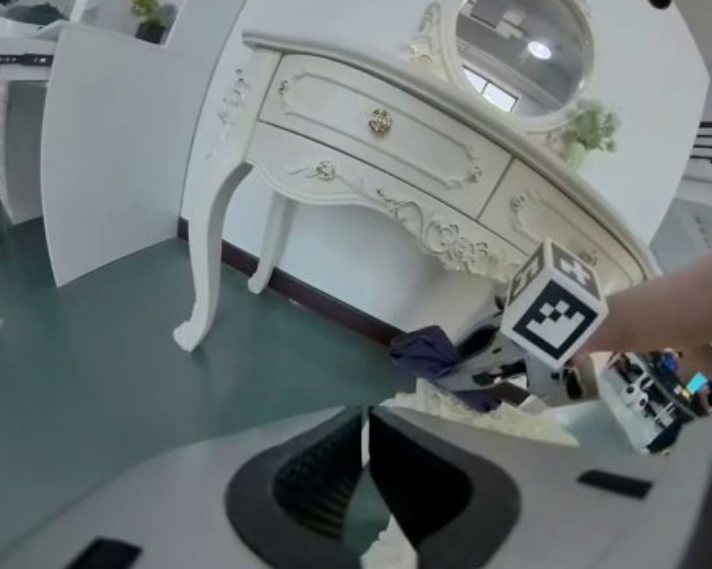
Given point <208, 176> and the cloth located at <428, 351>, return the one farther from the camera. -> That would be point <208, 176>.
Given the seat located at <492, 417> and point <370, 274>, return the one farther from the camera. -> That would be point <370, 274>.
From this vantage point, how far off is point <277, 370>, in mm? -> Close to 693mm.
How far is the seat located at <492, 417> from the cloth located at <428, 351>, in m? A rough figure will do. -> Roughly 0.14m.
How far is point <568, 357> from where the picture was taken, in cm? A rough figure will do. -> It's about 15cm away.
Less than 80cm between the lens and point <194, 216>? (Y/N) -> Y.
